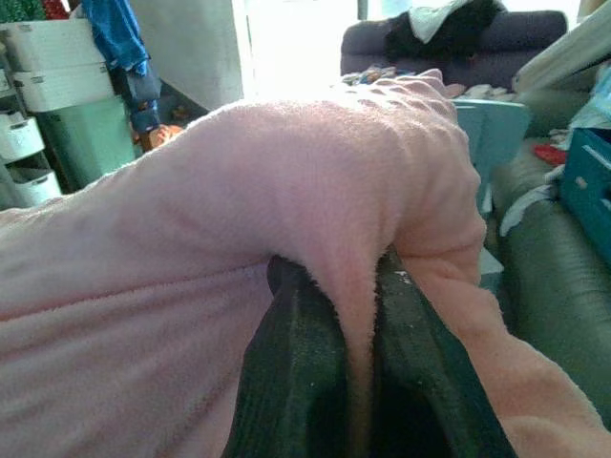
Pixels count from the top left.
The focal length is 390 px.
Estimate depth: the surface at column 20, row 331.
About 10.4 cm.
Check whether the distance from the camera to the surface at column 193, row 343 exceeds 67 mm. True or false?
true
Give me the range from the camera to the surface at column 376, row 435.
Approximately 6.2 cm.
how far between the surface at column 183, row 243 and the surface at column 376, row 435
Looks like 6.3 cm.
